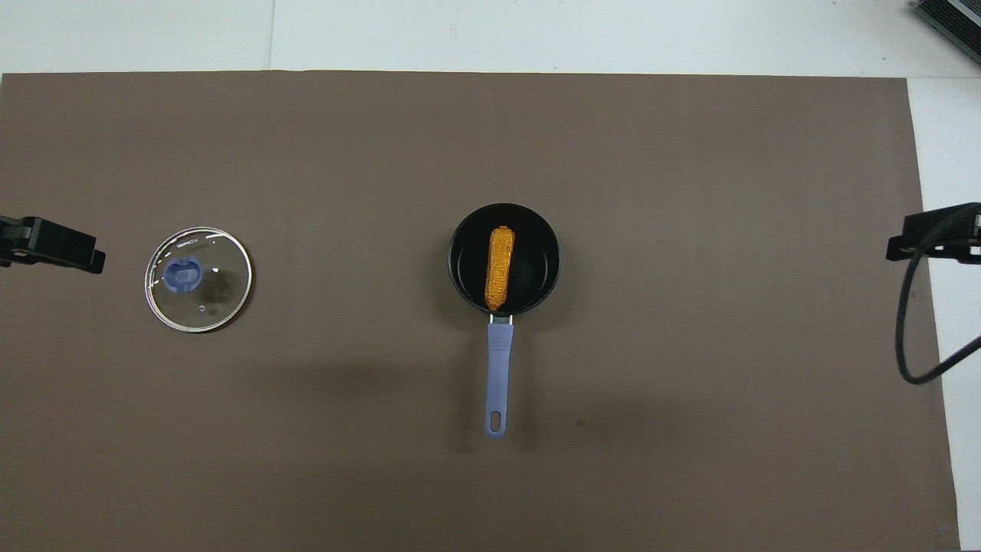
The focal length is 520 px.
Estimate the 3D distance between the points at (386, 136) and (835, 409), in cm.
87.7
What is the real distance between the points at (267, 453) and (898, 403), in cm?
102.0
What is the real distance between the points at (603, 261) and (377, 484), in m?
0.52
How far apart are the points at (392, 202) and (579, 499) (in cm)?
57.3
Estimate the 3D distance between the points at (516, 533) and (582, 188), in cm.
57.4
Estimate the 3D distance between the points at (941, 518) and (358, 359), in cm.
96.5
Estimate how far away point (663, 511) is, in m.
0.83
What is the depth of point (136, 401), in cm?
83.7
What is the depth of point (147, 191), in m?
0.89
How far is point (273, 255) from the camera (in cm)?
87.8
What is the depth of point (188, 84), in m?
0.93
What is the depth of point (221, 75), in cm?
92.8
